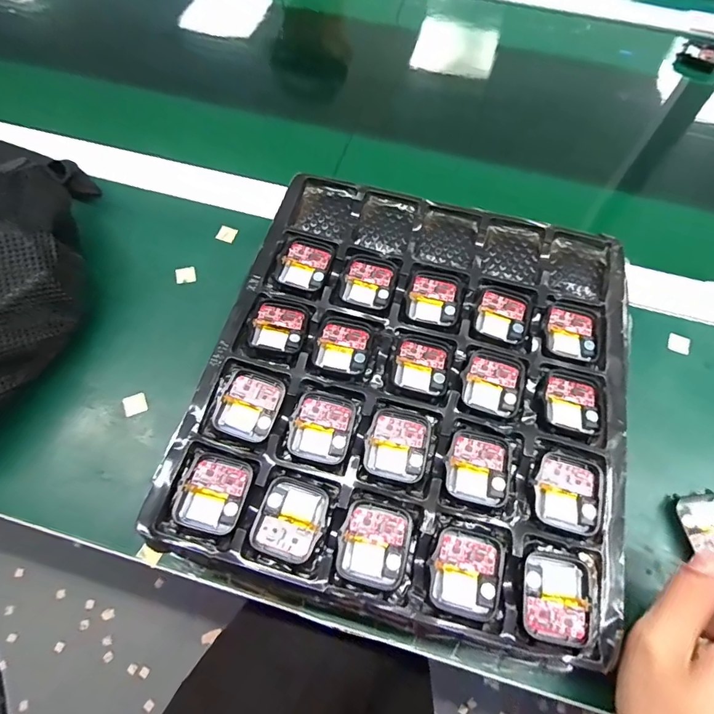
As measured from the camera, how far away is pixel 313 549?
0.828 ft

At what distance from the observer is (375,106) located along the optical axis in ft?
4.236

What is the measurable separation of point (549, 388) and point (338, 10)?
3.805 feet

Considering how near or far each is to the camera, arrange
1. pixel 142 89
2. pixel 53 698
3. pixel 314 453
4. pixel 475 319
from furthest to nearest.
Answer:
pixel 142 89 → pixel 53 698 → pixel 475 319 → pixel 314 453

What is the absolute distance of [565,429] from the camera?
0.284 meters

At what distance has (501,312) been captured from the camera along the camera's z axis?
0.327 meters

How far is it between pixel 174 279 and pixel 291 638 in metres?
0.326

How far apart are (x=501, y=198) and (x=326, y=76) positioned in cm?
60.2

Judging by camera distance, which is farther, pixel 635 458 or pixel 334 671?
pixel 334 671

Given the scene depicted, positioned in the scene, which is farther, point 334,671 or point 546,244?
point 334,671

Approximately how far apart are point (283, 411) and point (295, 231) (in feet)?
0.474

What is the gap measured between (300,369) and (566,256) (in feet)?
0.727

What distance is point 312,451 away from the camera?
279mm

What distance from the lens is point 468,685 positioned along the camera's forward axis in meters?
0.858

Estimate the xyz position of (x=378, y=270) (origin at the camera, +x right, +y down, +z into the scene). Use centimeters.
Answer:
(1.6, -6.4, 33.7)

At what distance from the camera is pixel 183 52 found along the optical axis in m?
1.047

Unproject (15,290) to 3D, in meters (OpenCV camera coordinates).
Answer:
(-0.233, -0.045, 0.313)

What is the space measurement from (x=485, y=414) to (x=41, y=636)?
1.012 meters

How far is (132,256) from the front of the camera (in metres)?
0.396

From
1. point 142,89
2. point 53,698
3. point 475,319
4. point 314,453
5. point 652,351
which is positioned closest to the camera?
point 314,453

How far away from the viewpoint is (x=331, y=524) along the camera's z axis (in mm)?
262

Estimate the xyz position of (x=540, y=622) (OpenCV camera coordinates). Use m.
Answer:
(0.096, 0.138, 0.239)

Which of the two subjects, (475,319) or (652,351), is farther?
(652,351)
